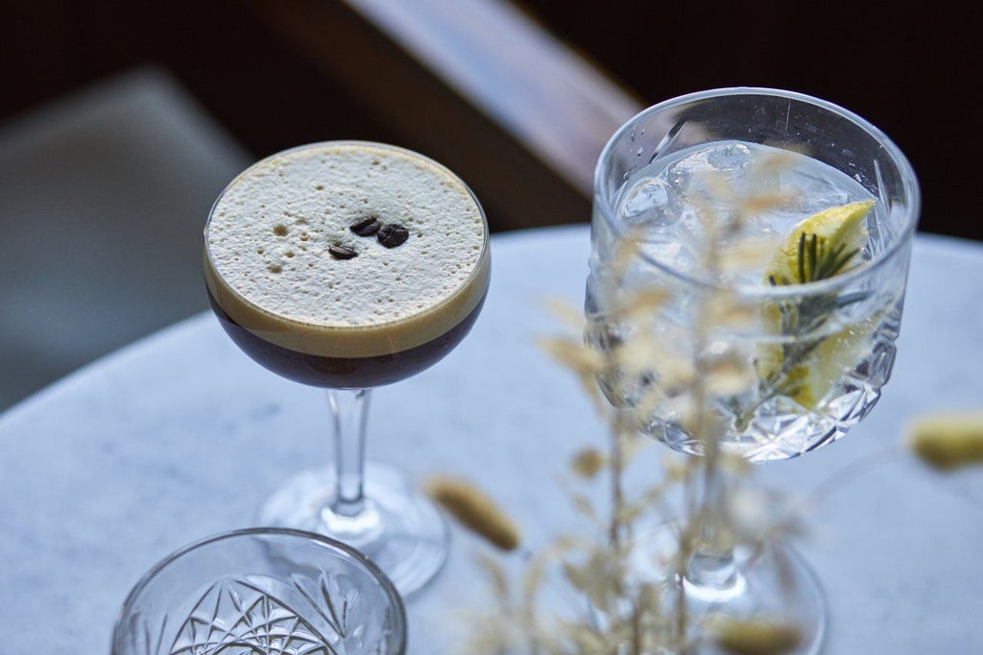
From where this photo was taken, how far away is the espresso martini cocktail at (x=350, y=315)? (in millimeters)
589 millimeters.

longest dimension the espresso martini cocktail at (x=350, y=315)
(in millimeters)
150 millimeters.

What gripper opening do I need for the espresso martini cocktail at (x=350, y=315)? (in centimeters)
8.6 centimeters.

